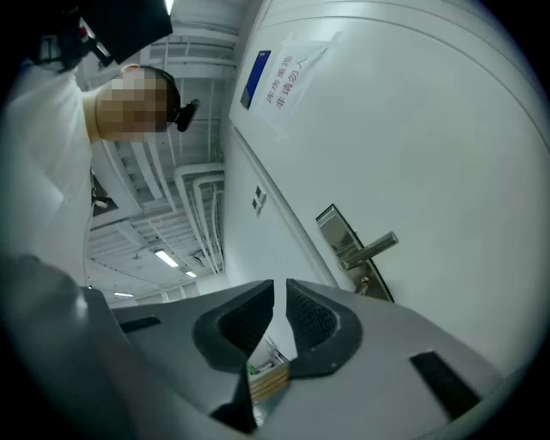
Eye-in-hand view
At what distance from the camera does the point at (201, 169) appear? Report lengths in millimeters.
Roughly 1303 millimetres

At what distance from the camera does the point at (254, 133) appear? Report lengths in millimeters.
Roughly 588 millimetres

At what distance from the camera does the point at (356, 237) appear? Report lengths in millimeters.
Roughly 302 millimetres

